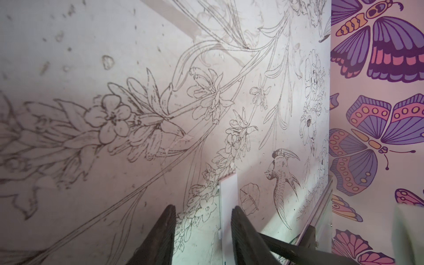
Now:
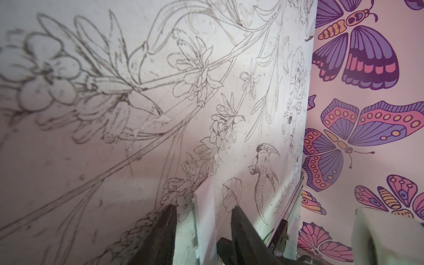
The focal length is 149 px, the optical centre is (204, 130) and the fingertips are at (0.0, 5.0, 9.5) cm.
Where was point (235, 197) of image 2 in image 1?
[253, 201]
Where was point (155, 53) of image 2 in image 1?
[178, 89]
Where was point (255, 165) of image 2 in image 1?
[272, 170]
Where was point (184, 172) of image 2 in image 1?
[204, 179]
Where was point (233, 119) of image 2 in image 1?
[246, 130]
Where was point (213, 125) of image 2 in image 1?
[227, 138]
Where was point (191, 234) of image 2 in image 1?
[213, 233]
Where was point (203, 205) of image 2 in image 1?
[222, 207]
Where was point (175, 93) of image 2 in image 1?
[194, 117]
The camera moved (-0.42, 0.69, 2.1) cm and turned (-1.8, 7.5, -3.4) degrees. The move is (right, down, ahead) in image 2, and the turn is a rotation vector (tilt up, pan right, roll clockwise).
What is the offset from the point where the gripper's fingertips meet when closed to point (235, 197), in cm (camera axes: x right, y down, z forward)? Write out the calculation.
Same point in image 1: (253, 201)
Lens distortion: small
With the camera's turn undone = (253, 201) rotated by (1.8, -7.5, 3.4) degrees = (228, 195)
Shift in x = 228 - 235 = -7 px, too small to triangulate
Depth ≈ 16.1 cm
Right of the camera ≈ 3.4 cm
Down from the camera ≈ 6.8 cm
From the fingertips = (right, down, depth) - fingertips = (3.4, 6.8, 16.1) - (0.0, 5.0, 9.5) = (3.4, 1.8, 6.6) cm
Between the fingers? no
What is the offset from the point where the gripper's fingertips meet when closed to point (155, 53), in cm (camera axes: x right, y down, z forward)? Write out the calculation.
Same point in image 1: (178, 89)
Lens distortion: small
With the camera's turn undone = (178, 89) rotated by (1.8, -7.5, 3.4) degrees = (160, 80)
Shift in y = 80 - 53 = 27 px
Pixels from centre = 80 - 130 = -50 px
Depth = (focal length * move down - pixels from centre * move ahead) / shift = (149 * 0.69 - (-50) * 2.1) / 27 = (102.81 - (-105)) / 27 = 207.81 / 27 = 7.7 cm
Right of the camera ≈ -2.5 cm
Down from the camera ≈ -3.7 cm
From the fingertips = (right, down, depth) - fingertips = (-2.5, -3.7, 7.7) - (0.0, 5.0, 9.5) = (-2.5, -8.7, -1.8) cm
Between the fingers? no
